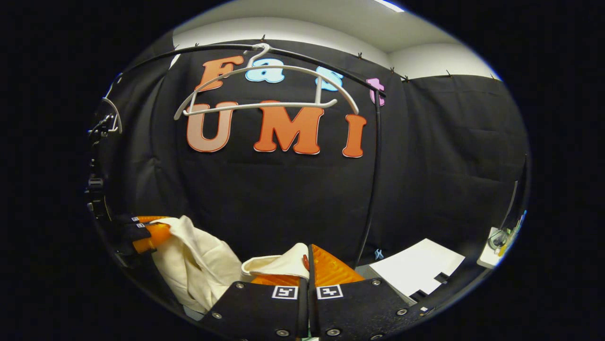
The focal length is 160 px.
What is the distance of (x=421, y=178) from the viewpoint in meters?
0.96

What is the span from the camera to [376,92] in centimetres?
40.3

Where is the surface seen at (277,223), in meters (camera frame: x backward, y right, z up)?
(-0.853, -0.156, -0.336)

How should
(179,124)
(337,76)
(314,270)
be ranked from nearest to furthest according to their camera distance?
1. (314,270)
2. (179,124)
3. (337,76)

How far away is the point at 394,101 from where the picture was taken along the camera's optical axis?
970 millimetres

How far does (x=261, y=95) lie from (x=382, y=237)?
150.3 centimetres

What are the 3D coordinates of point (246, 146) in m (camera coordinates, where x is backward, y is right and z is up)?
(-0.752, -0.305, 0.166)

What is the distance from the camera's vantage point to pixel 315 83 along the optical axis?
0.78 meters

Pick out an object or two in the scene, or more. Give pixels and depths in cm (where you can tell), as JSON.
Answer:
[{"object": "black rail", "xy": [377, 145], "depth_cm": 47.9}, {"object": "white board", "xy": [415, 265]}, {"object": "bare white hanger", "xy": [265, 94]}, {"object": "garment", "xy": [194, 270]}]

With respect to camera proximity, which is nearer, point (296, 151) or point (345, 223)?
point (296, 151)

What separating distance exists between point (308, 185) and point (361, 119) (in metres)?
0.61

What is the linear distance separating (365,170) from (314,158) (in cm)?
37.2

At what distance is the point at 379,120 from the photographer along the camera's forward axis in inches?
18.07

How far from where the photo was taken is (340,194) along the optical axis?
92.9 cm

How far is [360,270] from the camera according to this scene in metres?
0.98

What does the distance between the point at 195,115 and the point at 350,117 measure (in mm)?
940

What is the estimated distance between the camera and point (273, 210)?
0.84m

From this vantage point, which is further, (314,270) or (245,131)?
(245,131)
